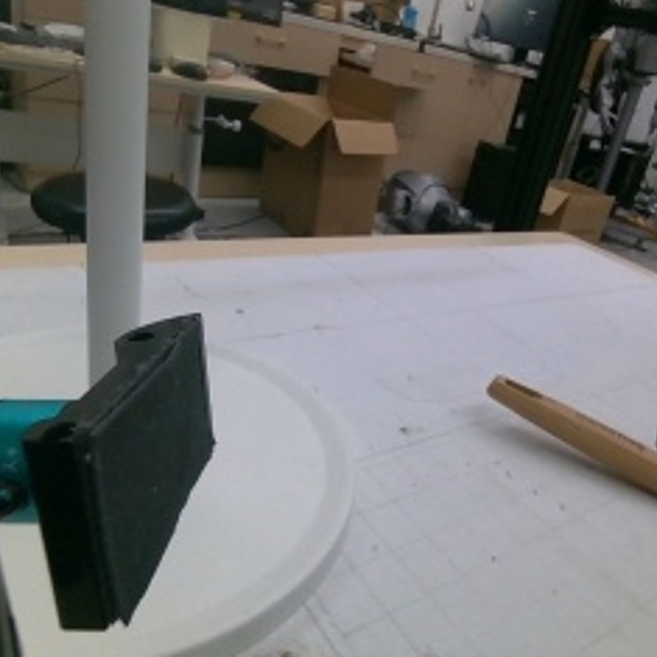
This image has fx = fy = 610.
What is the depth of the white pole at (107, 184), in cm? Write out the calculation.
True span ≈ 1.8 cm
Edges: (88, 184), (143, 184)
Apparent span = 143 - 88 = 55 px
Distance from the camera = focal length * true span / apparent span = 610 * 1.8 / 55 = 20.0 cm
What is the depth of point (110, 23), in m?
0.18
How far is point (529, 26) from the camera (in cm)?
347.3
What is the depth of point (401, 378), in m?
0.38
